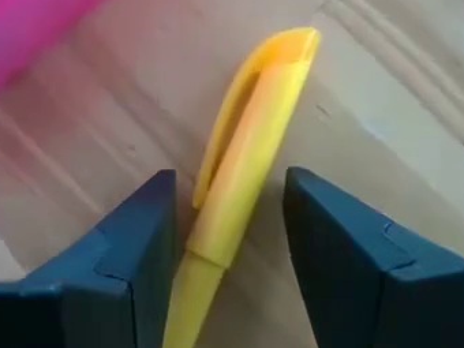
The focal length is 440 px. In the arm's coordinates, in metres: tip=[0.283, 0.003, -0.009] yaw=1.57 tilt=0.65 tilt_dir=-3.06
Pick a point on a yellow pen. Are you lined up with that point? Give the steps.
Yellow pen: pixel (240, 156)
Going straight down, the gripper lands at: (229, 188)
Error right in the image ≈ 0.003 m
Error up in the image ≈ 0.007 m
Image right, in the arm's axes = (cos(yaw), sin(yaw)) = (cos(1.57), sin(1.57)) = (0.001, 1.000)
Image up, in the arm's axes = (-sin(yaw), cos(yaw)) = (-1.000, 0.001)
Move = error right · image right + error up · image up = 0.003 · (0.001, 1.000) + 0.007 · (-1.000, 0.001) = (-0.007, 0.003) m
Target = tip + move = (0.283, 0.003) + (-0.007, 0.003) = (0.276, 0.006) m
Length of the move = √((-0.007)² + 0.003²) = 0.008 m
Lined up (within 0.02 m)? 0.008 < 0.02, so yes
